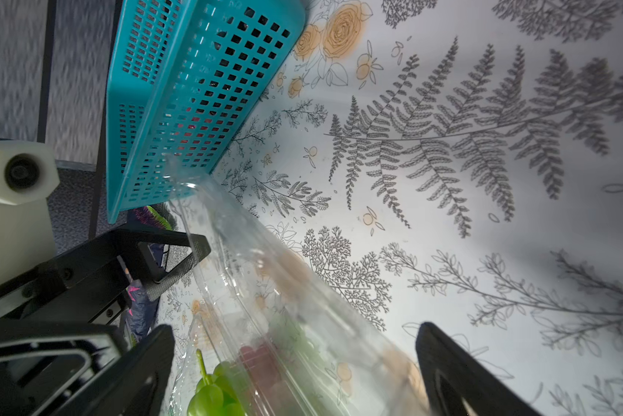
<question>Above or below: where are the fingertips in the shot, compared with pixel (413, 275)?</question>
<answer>below</answer>
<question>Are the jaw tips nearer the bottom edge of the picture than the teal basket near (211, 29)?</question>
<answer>yes</answer>
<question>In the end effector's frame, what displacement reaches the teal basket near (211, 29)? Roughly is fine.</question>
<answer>6 cm left / 11 cm up / 15 cm forward</answer>
